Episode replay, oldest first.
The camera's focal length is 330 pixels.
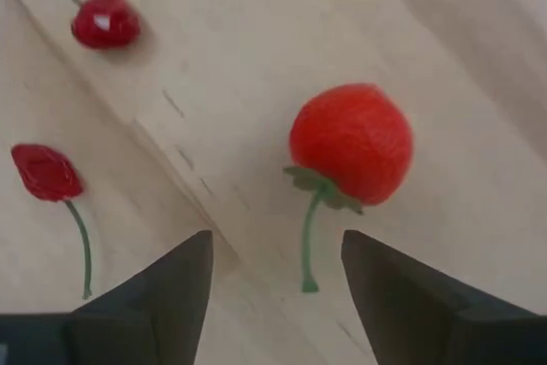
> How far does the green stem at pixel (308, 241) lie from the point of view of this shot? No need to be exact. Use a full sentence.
Looking through the camera, the green stem at pixel (308, 241) is about 130 millimeters away.
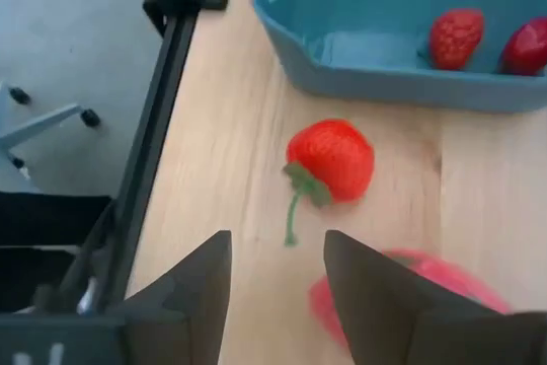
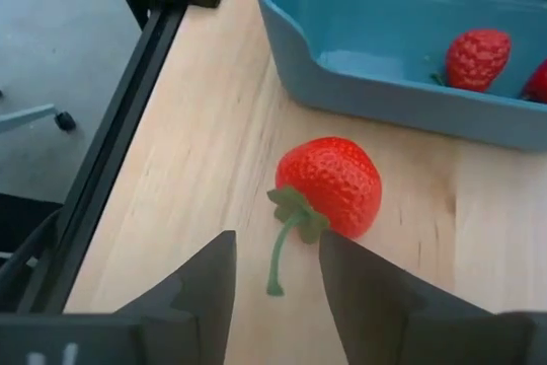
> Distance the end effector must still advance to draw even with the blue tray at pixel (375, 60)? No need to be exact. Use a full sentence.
The approach-axis offset between the TCP and the blue tray at pixel (375, 60) is 81 millimeters.
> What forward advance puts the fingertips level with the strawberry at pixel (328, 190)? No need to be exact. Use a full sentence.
The remaining forward travel before the fingers are even with the strawberry at pixel (328, 190) is 8 millimeters.
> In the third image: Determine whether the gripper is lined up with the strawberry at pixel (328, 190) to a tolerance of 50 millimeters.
yes
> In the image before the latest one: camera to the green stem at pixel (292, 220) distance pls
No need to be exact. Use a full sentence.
The green stem at pixel (292, 220) lies at roughly 166 millimeters from the camera.
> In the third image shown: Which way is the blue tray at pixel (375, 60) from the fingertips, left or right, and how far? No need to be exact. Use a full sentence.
The left/right displacement of the blue tray at pixel (375, 60) relative to the tool tip is 51 millimeters to the right.
